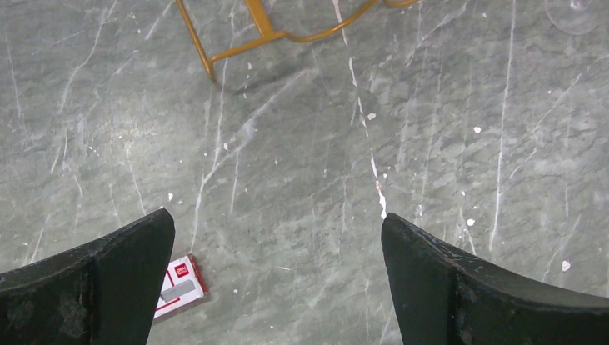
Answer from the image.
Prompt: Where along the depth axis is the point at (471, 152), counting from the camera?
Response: I'd say 366 millimeters.

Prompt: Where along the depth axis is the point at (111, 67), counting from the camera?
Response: I'd say 327 millimeters.

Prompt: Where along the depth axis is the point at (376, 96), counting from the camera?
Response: I'd say 361 millimeters.

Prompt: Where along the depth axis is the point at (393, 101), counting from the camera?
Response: I'd say 363 millimeters.

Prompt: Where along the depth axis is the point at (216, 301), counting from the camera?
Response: I'd say 309 millimeters.

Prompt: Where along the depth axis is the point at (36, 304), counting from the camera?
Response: I'd say 67 millimeters.

